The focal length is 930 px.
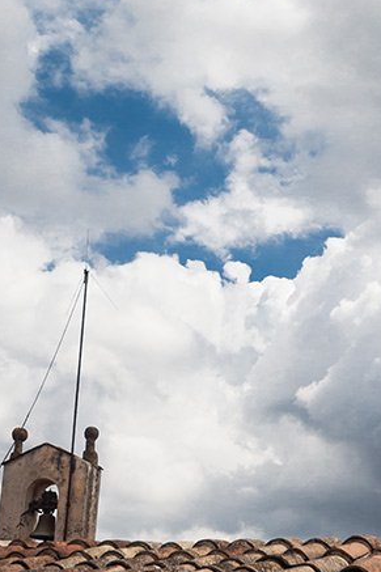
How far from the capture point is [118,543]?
9363mm

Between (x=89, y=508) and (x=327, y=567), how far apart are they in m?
5.86

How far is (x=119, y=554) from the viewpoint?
346 inches

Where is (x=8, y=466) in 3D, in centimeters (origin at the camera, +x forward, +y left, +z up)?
(1280, 250, -250)

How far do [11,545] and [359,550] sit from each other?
4.18 metres

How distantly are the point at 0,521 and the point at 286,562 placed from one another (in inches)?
263

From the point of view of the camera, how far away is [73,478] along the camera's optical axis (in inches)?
482

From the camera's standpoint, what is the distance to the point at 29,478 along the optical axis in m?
12.5

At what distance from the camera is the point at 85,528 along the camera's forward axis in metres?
12.1

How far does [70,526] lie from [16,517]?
94 centimetres

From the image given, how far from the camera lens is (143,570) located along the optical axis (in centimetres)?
751

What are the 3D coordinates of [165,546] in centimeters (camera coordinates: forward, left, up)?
(913, 25, -260)

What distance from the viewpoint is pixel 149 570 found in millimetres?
7456

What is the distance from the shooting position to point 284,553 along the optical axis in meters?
7.40

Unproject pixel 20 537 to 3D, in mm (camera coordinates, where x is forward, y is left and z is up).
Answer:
(12321, 2261, -3356)

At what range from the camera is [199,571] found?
7102mm
